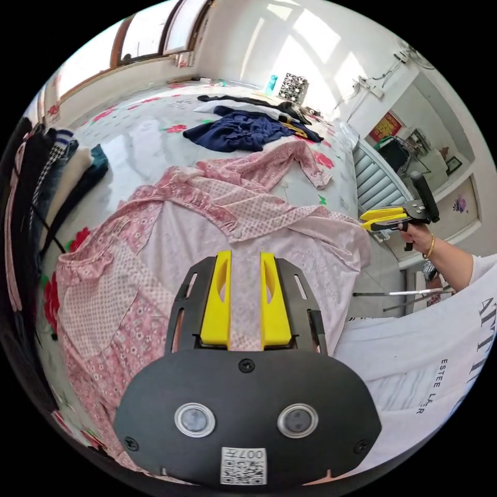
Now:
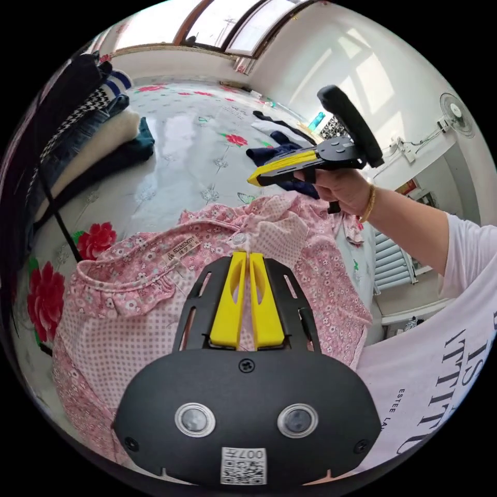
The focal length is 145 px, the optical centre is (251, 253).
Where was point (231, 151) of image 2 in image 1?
[171, 140]
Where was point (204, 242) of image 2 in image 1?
[140, 213]
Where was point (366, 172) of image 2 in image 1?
[343, 118]
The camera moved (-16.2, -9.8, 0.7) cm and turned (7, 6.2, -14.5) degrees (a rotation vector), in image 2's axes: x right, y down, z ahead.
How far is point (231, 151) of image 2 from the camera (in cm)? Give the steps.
Same point in image 1: (171, 140)
Lens distortion: too large to triangulate
Depth by eye ≈ 38.7 cm
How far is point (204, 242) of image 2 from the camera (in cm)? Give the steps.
Same point in image 1: (140, 213)
Lens distortion: too large to triangulate
Depth by eye ≈ 23.1 cm
